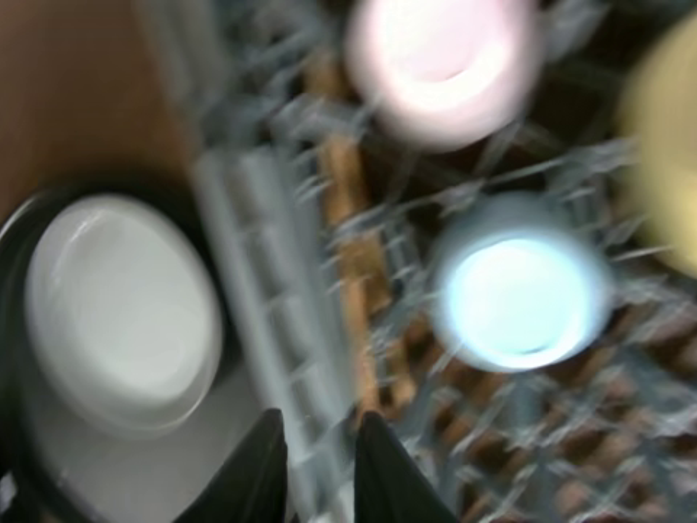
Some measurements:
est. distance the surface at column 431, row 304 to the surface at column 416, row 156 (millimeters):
88
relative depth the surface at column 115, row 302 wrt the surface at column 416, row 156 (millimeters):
103
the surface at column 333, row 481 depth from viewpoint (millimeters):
251
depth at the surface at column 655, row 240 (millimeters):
247
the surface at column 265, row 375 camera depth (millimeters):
229
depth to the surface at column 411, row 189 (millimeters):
278
